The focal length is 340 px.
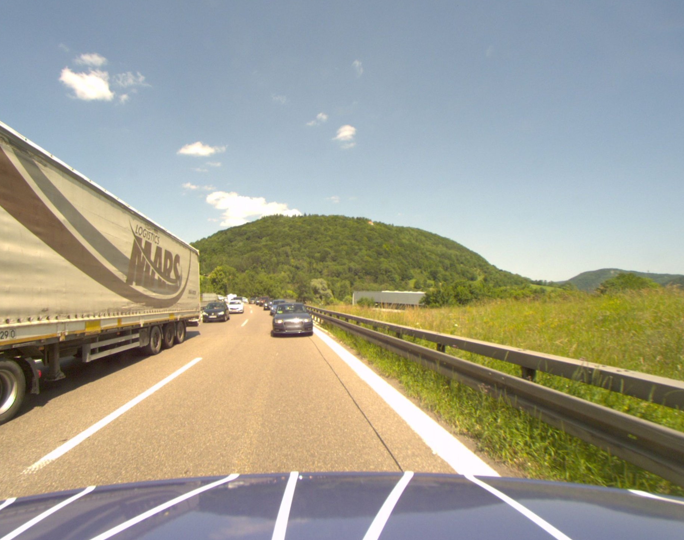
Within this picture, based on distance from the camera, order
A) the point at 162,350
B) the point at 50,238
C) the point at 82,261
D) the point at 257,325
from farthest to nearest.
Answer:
the point at 257,325 → the point at 162,350 → the point at 82,261 → the point at 50,238

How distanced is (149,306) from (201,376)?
322 centimetres

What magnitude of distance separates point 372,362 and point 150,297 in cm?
642

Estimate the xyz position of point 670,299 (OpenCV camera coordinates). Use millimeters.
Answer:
(9160, 924, 10978)

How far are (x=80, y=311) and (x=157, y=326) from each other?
411 centimetres

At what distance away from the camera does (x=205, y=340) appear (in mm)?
13578

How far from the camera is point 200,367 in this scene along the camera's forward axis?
803 cm

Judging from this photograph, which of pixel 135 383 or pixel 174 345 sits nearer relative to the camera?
pixel 135 383

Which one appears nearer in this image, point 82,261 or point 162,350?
point 82,261

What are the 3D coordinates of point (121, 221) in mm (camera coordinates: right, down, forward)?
(-5271, -1161, 7592)

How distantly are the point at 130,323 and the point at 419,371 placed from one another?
268 inches

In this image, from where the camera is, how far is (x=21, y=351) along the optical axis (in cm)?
418

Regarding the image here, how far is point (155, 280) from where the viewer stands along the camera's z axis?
31.3 feet

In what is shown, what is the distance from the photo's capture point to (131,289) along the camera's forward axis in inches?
306

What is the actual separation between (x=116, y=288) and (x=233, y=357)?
3661 millimetres

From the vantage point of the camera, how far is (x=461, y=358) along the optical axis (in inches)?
194

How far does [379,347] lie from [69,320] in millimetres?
6369

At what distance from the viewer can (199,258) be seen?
15.0 m

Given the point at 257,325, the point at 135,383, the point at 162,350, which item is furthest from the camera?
the point at 257,325

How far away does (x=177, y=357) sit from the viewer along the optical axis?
31.6ft

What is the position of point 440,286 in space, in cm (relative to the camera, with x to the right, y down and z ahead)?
(2024, 391, 7564)

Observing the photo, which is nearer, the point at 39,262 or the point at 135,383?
the point at 39,262

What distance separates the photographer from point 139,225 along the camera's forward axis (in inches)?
337
